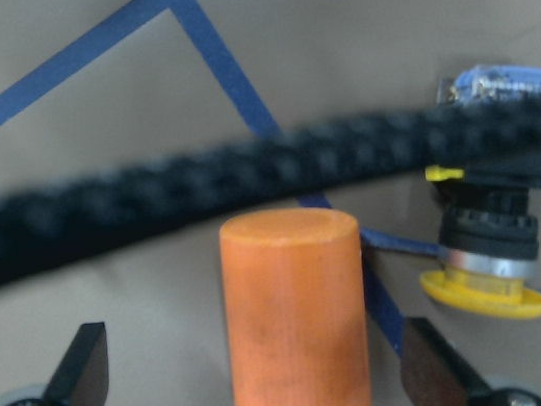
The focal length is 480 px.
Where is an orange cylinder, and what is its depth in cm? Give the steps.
Position in the image: (291, 273)
Endpoints: (226, 314), (363, 304)
Apparent span = sqrt((363 - 226)**2 + (314 - 304)**2) = 137 px
Actual span ~ 4.4 cm
Depth = focal length * actual span / apparent span = 480 * 4.4 / 137 = 15.4 cm
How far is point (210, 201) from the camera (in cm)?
18.4
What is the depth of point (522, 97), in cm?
14.8
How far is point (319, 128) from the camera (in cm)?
18.0
